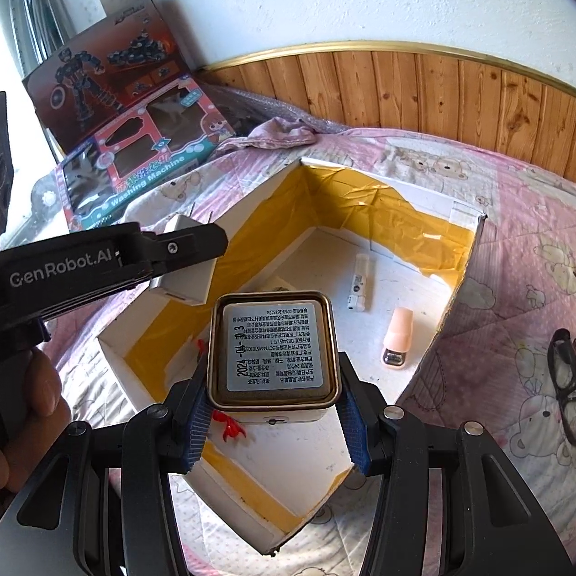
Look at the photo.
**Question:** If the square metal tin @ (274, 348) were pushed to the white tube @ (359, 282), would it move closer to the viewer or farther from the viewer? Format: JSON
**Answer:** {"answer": "farther"}

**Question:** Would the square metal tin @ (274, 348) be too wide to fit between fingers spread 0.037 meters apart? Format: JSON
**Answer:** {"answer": true}

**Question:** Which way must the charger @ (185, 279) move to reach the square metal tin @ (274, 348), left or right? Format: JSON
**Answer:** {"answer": "right"}

